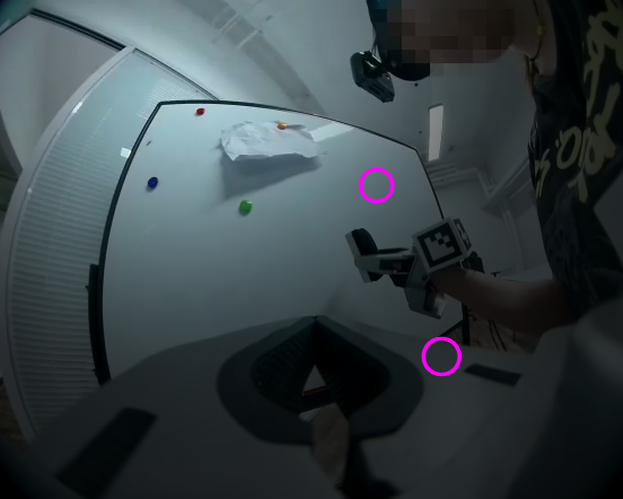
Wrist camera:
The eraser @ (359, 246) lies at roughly 34.4 centimeters from the camera.
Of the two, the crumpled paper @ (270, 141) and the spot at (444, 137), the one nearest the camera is the crumpled paper @ (270, 141).
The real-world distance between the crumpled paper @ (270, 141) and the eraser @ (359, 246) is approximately 39.5 centimeters.
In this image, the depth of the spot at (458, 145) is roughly 207.3 centimeters.
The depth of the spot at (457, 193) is 239.0 centimeters.
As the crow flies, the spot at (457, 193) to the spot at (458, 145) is 86.3 centimeters.
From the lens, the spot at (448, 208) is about 247.6 centimeters away.
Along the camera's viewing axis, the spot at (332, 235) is 45.2 centimeters out.
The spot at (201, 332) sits 30.2 centimeters from the camera.
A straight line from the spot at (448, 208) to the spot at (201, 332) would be 352.8 centimeters long.
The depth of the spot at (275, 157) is 44.5 centimeters.
